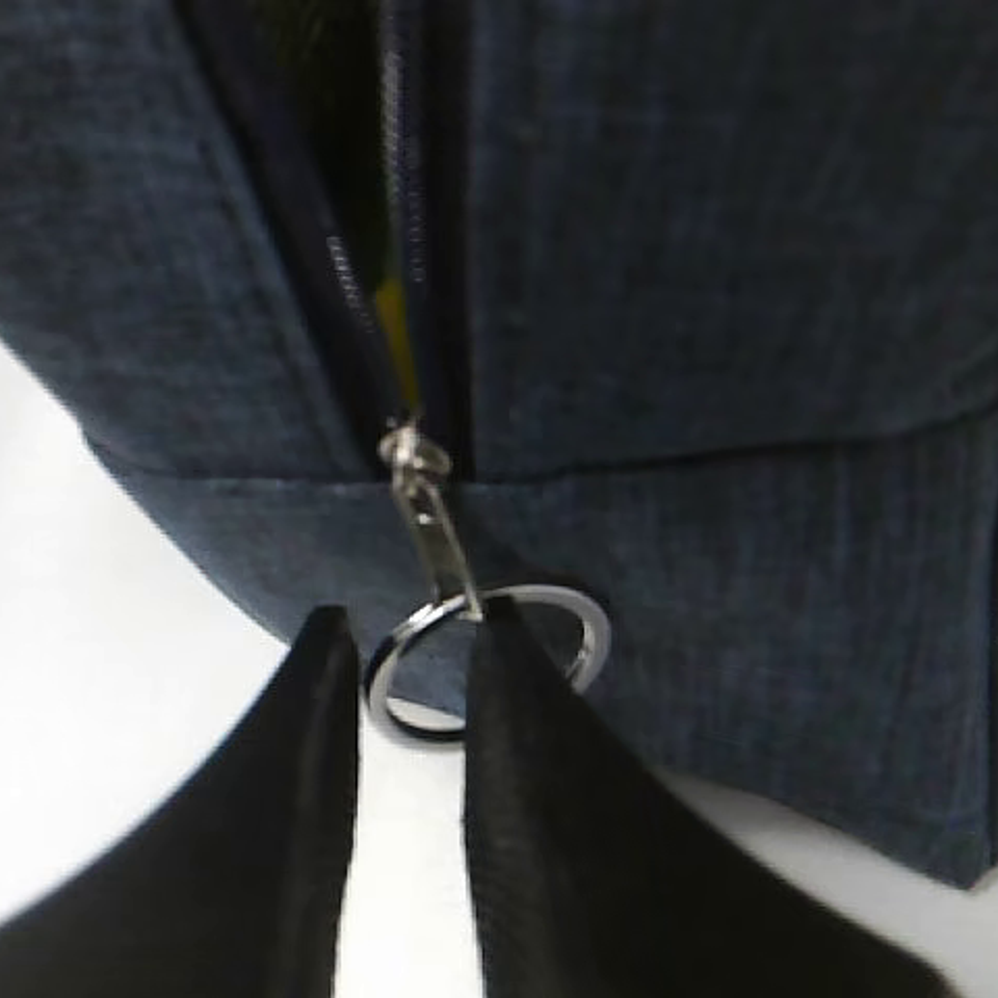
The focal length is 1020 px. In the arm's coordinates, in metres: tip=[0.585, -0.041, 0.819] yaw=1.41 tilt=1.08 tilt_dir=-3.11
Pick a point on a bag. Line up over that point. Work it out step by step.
Bag: at (730, 254)
Spot straight below the gripper: (530, 824)
Gap right in the picture ≈ 0.042 m
Gap up in the picture ≈ 0.004 m
Picture right, in the arm's axes = (cos(yaw), sin(yaw)) = (cos(1.41), sin(1.41)) = (0.160, 0.987)
Picture up, in the arm's axes = (-sin(yaw), cos(yaw)) = (-0.987, 0.160)
Move = gap right × picture right + gap up × picture up = 0.042 × (0.160, 0.987) + 0.004 × (-0.987, 0.160) = (0.003, 0.042) m
Target = tip + move = (0.585, -0.041) + (0.003, 0.042) = (0.588, 0.001) m
Distance to move = √(0.003² + 0.042²) = 0.042 m
Lined up to begin with (within 0.02 m)? 0.042 ≥ 0.02, so no
